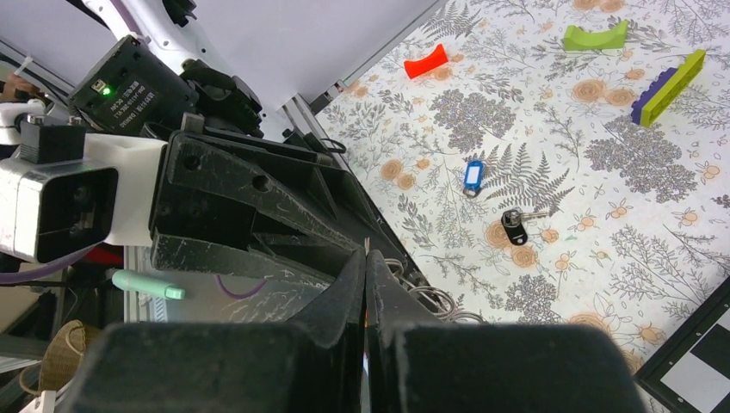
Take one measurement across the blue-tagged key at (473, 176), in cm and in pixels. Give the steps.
Real span ≈ 5.4 cm
Endpoints: (470, 196), (476, 160)
Apparent span = √((476 - 470)² + (196 - 160)²) = 36 px
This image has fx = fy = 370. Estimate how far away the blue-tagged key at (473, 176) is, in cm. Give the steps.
Distance from the camera = focal length · real span / apparent span = 370 · 5.4 / 36 = 55.5 cm
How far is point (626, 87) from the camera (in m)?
0.483
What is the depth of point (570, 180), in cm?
46.6
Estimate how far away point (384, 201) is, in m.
0.595
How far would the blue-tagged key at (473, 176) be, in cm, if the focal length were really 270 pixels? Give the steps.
Distance from the camera = focal length · real span / apparent span = 270 · 5.4 / 36 = 40.5 cm
